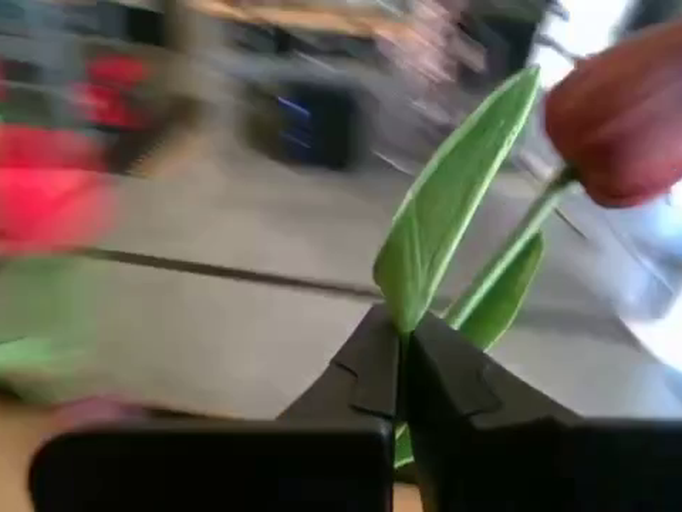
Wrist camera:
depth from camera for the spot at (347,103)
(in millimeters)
3119

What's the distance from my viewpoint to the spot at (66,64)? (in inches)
113.6

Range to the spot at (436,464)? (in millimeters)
73

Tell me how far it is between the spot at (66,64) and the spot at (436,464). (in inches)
139.0

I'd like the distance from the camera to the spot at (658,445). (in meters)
0.034

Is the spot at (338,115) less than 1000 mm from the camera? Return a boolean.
false

